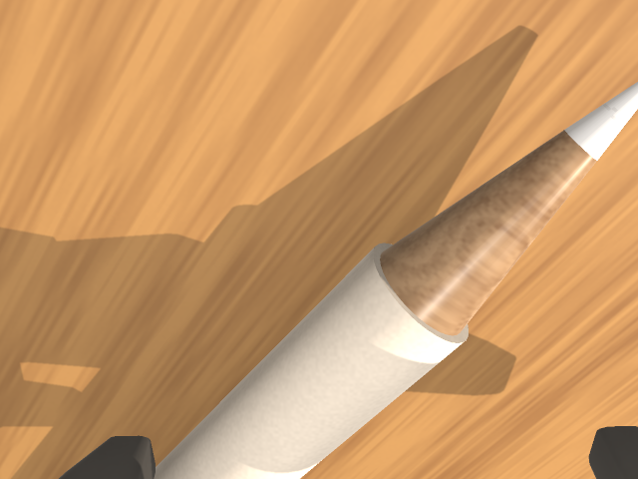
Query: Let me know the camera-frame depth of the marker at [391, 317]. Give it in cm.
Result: 8.4cm
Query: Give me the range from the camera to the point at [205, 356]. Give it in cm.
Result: 10.8cm
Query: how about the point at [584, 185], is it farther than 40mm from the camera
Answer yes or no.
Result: yes
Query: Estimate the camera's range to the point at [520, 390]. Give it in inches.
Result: 4.7in
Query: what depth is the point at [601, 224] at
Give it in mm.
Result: 98mm
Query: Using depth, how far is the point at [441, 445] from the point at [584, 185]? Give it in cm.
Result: 6.2cm
